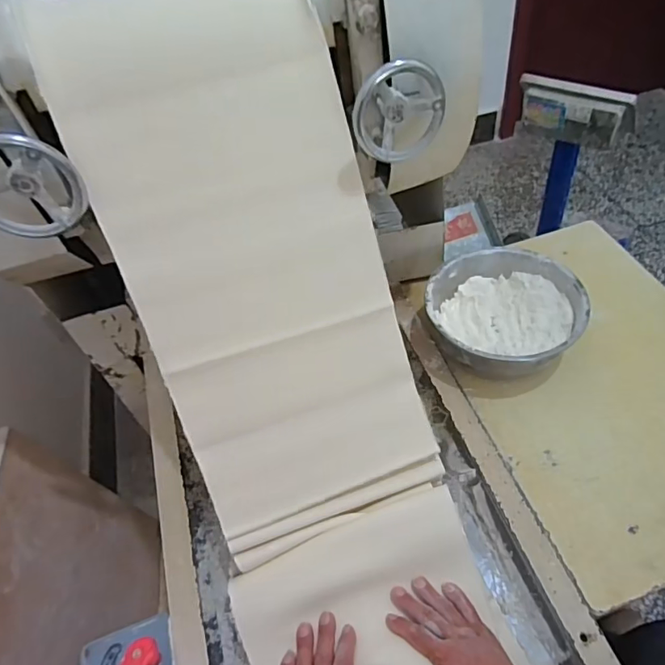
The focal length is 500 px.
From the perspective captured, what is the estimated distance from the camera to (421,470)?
1.953 feet

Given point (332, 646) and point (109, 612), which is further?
point (109, 612)

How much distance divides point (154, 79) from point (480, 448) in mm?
537

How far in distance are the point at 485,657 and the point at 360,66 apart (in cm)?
61.9

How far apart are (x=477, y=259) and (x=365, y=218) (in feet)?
0.863

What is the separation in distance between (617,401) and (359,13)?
0.550 metres

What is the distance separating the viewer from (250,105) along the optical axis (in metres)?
0.571

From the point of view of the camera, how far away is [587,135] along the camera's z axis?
105.1 centimetres

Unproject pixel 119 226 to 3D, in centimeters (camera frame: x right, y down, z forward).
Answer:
(-20.9, -10.1, 55.2)

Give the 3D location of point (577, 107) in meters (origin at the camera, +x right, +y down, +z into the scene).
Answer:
(0.503, -0.453, 1.039)

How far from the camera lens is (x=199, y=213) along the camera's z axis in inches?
22.94

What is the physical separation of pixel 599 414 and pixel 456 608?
323mm

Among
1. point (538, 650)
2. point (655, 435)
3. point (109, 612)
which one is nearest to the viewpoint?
point (538, 650)

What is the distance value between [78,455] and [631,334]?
120.6 cm

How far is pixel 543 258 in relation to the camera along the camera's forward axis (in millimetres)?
738

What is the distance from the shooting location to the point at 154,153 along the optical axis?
563 millimetres

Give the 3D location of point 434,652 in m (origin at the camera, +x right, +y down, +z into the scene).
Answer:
(0.104, 0.329, 0.472)

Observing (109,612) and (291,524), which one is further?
(109,612)

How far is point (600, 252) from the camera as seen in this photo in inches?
32.14

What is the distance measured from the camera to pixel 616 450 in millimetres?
600

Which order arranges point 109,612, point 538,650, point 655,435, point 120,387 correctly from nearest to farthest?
point 538,650
point 655,435
point 120,387
point 109,612

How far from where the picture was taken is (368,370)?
2.007 ft

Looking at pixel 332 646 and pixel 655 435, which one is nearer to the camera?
pixel 332 646
